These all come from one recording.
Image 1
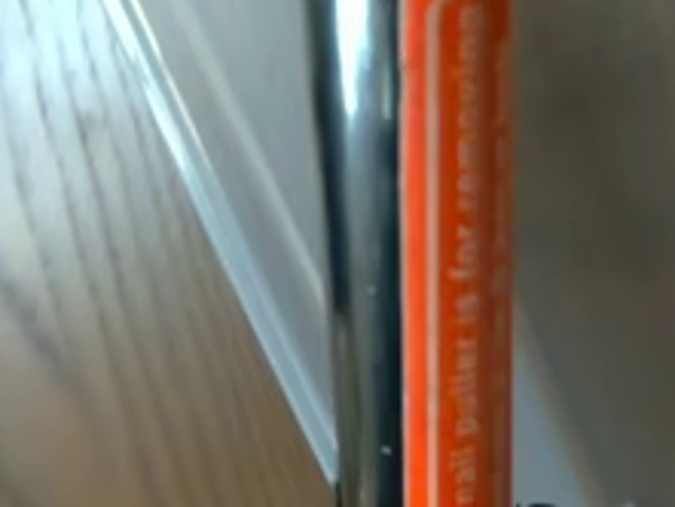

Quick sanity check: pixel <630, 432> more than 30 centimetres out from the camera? No.
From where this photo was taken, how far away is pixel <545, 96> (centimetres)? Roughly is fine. 23 centimetres.
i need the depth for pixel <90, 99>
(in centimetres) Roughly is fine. 26 centimetres.
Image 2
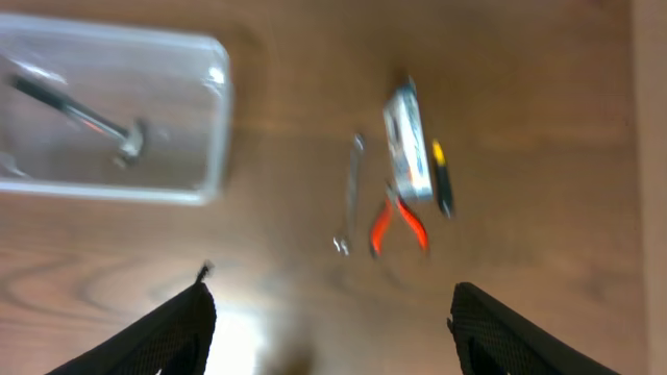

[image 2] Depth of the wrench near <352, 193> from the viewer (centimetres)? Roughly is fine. 48 centimetres.
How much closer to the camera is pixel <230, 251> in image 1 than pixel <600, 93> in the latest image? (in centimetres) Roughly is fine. 26 centimetres.
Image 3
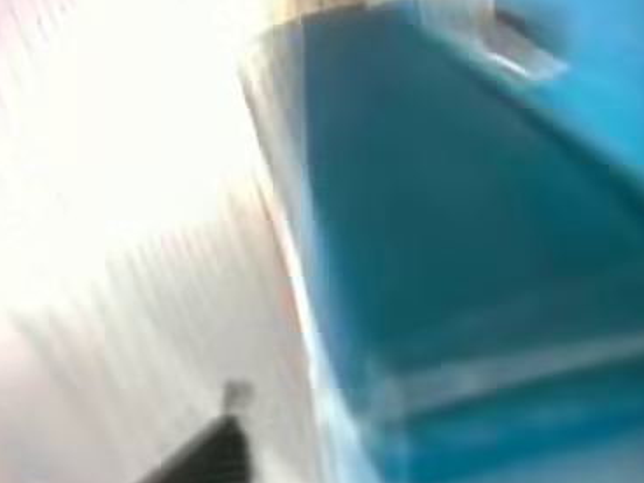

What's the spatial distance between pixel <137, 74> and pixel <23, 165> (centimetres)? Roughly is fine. 5 centimetres.
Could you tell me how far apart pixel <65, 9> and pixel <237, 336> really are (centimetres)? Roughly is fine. 9 centimetres.
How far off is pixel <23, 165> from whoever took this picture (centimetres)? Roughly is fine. 17 centimetres.
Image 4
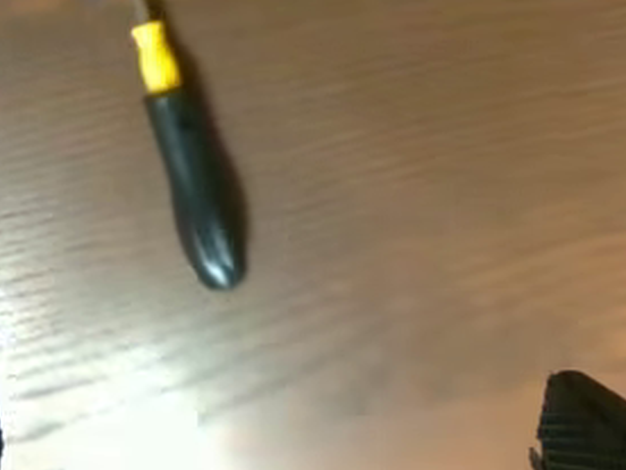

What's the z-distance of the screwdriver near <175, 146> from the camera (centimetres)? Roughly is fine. 25 centimetres.
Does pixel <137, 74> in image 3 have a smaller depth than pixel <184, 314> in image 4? Yes.
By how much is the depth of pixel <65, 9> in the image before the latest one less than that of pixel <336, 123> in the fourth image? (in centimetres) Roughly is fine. 13 centimetres.
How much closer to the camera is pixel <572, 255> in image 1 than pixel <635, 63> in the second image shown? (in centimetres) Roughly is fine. 30 centimetres.
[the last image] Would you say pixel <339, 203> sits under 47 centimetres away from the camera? Yes.
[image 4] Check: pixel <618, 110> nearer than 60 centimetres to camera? Yes.
